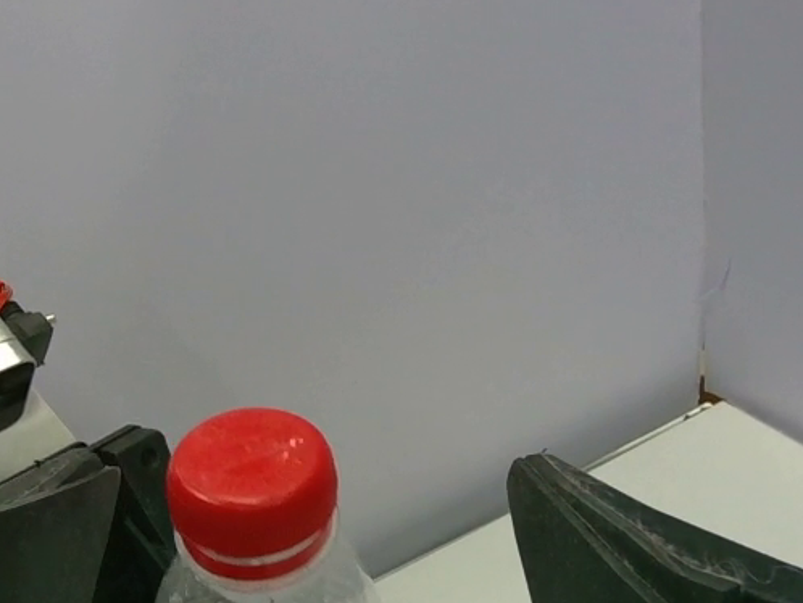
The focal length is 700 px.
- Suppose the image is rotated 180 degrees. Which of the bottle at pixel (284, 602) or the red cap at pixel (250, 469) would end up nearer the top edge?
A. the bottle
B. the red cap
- A.
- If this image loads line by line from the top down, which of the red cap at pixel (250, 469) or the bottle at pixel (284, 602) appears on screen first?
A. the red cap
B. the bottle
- A.
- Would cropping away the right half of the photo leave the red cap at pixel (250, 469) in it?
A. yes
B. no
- A.
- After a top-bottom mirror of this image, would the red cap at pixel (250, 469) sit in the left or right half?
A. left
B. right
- A.
